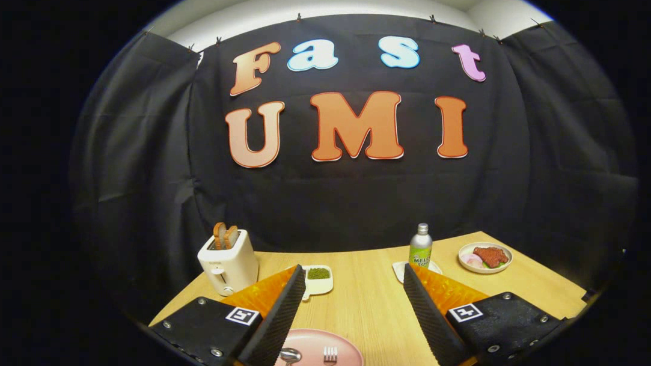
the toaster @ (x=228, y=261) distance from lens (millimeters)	399
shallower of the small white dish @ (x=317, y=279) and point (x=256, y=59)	small white dish @ (x=317, y=279)
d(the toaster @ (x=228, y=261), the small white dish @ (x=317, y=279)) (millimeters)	247
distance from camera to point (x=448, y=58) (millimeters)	573
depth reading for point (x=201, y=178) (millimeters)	822
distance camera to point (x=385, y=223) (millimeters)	747
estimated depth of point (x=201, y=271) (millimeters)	752
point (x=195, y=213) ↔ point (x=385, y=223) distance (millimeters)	890
